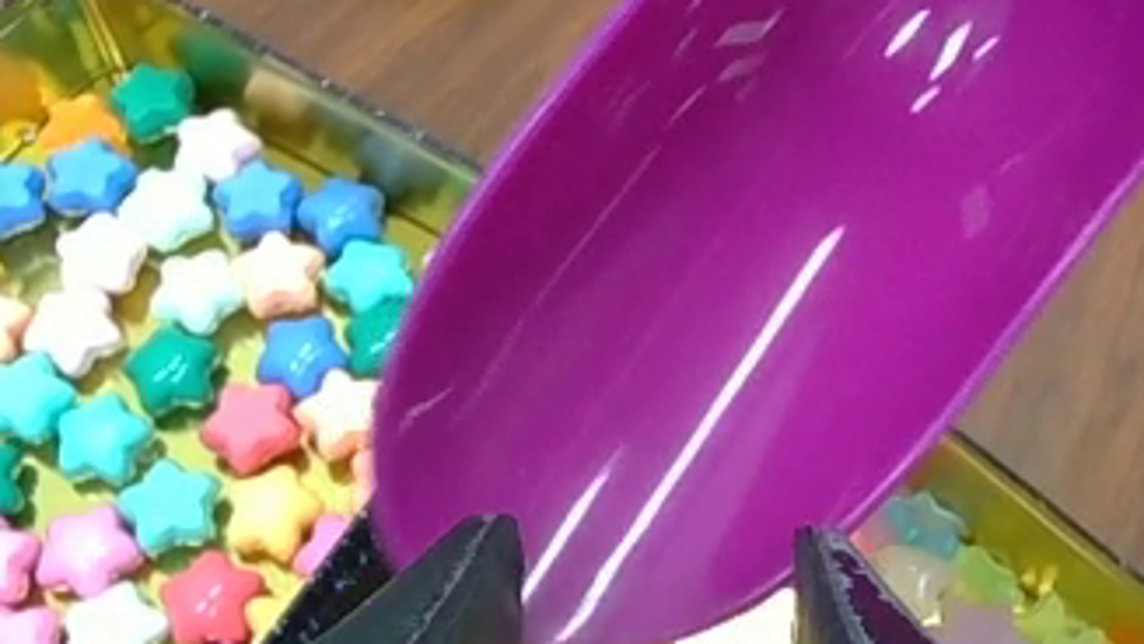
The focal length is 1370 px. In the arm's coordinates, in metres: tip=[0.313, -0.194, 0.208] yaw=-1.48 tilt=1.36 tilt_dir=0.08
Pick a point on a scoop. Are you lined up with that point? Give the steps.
Scoop: at (795, 197)
Spot straight below the gripper: (653, 605)
Error right in the picture ≈ 0.017 m
Error up in the picture ≈ 0.045 m
Picture right, in the arm's axes = (cos(yaw), sin(yaw)) = (cos(-1.48), sin(-1.48)) = (0.091, -0.996)
Picture up, in the arm's axes = (-sin(yaw), cos(yaw)) = (0.996, 0.091)
Move = error right × picture right + error up × picture up = 0.017 × (0.091, -0.996) + 0.045 × (0.996, 0.091) = (0.046, -0.013) m
Goal = tip + move = (0.313, -0.194) + (0.046, -0.013) = (0.359, -0.207) m
Length of the move = √(0.046² + (-0.013)²) = 0.048 m
Lined up (within 0.02 m)? 0.048 ≥ 0.02, so no
